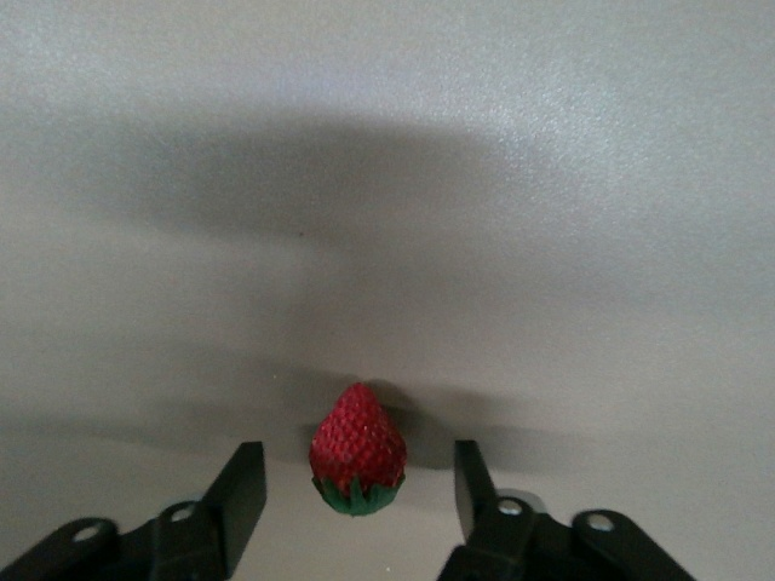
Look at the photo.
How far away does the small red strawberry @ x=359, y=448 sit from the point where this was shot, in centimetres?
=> 14.0 centimetres.
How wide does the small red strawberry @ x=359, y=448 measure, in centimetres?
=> 3.1 centimetres.
